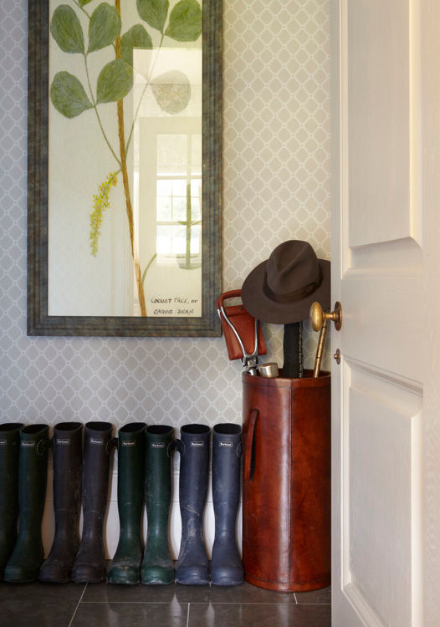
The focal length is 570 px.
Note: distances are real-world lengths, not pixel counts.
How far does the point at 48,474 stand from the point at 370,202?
1.91 meters

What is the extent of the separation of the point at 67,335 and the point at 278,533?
117 cm

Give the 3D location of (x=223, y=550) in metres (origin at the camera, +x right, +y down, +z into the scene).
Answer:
(0.01, 0.91, 2.18)

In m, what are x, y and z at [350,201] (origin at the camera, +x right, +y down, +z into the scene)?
(0.28, -0.24, 1.19)

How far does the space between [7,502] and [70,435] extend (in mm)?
363

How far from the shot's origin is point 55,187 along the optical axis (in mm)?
2395

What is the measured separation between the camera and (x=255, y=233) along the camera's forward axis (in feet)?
7.92

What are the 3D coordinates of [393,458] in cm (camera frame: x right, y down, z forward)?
(28, 24, 92)

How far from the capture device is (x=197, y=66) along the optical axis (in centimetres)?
236

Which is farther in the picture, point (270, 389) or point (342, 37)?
point (270, 389)

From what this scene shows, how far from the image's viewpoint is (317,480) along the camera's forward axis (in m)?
2.06

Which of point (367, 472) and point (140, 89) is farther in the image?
point (140, 89)

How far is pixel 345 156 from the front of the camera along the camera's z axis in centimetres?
123

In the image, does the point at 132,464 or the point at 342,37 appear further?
the point at 132,464

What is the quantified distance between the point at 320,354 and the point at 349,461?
0.62m

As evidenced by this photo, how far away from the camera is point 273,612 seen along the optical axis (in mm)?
1926

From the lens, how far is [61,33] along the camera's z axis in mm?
2373

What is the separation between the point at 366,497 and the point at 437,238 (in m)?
0.55

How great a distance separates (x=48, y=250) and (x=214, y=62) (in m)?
1.05

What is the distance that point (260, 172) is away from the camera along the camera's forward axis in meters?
2.41

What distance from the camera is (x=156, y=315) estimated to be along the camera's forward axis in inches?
94.4
